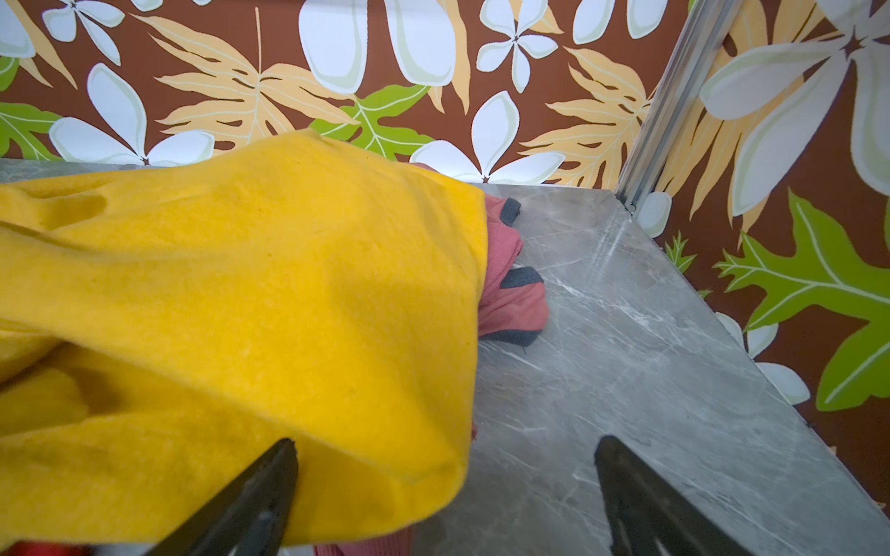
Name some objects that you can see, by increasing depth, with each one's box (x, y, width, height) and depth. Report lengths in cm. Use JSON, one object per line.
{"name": "pink and gray garment", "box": [314, 195, 235, 361], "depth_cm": 23.7}
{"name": "red cloth", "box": [478, 195, 71, 142], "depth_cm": 24.0}

